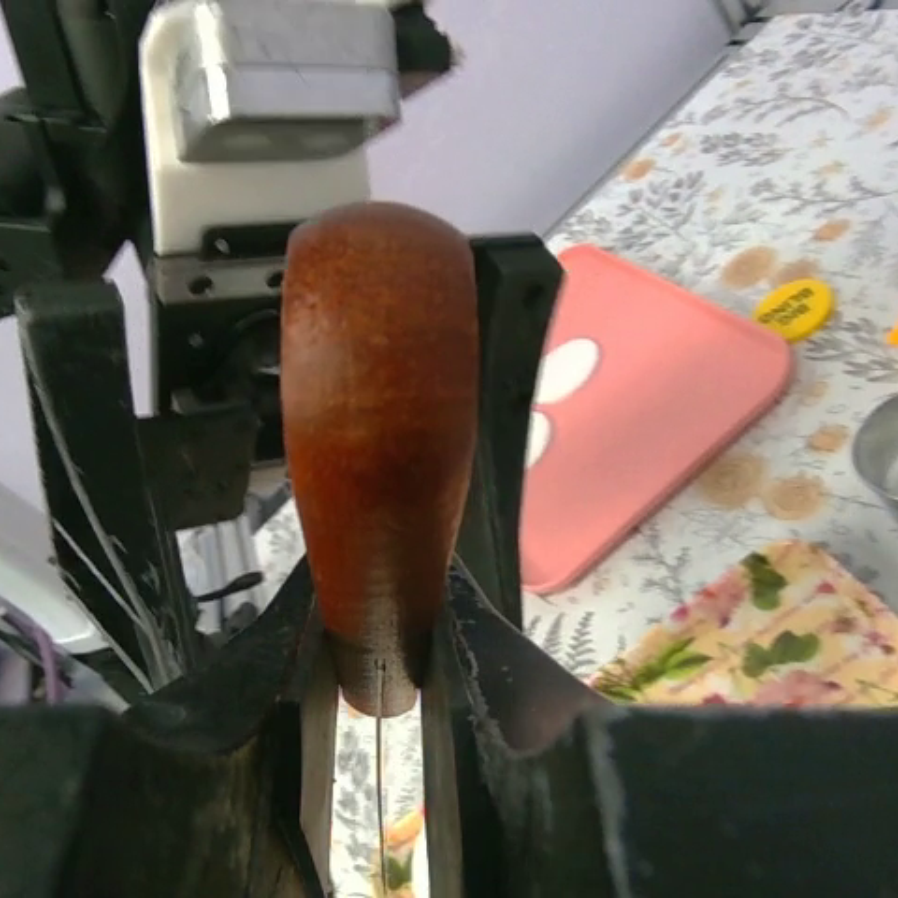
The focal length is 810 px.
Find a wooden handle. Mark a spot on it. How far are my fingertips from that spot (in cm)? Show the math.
Where the fingertips would meet: pixel (381, 558), depth: about 14.9 cm
Wooden handle: pixel (380, 281), depth: about 6.5 cm
Forward = object depth - fingertip depth = 6.5 - 14.9 = -8.4 cm
Right of the fingertips: about 0.0 cm
Down from the fingertips: about -3.2 cm
Total distance = sqrt(forward^2 + right^2 + down^2) = sqrt((-8.4)^2 + 0.0^2 + (-3.2)^2) = 9.0 cm
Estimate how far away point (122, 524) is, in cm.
19.6
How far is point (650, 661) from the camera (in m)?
0.42
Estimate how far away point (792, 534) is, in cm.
41.4
